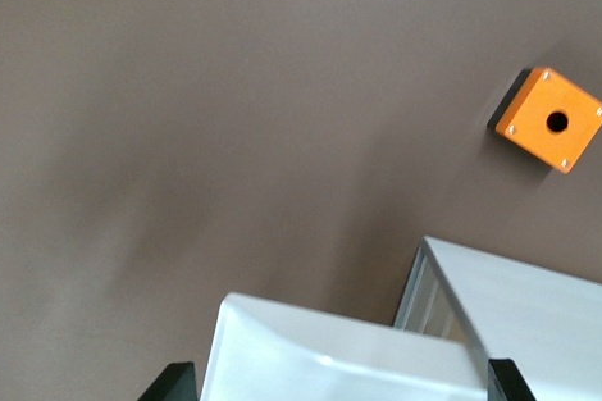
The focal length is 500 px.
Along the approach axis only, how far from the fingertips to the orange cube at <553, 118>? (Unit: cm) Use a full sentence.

Ignoring sideways offset, the orange cube at <553, 118> is ahead of the fingertips along the gripper's pointing direction by 32.2 cm.

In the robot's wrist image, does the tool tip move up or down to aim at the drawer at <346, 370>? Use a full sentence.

Seen from the hand camera, aiming at the drawer at <346, 370> calls for a shift down.

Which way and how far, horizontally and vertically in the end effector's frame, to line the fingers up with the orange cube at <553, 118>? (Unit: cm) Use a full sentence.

Aligning the claw with the orange cube at <553, 118> in gripper coordinates takes 18.6 cm right and 8.9 cm up.

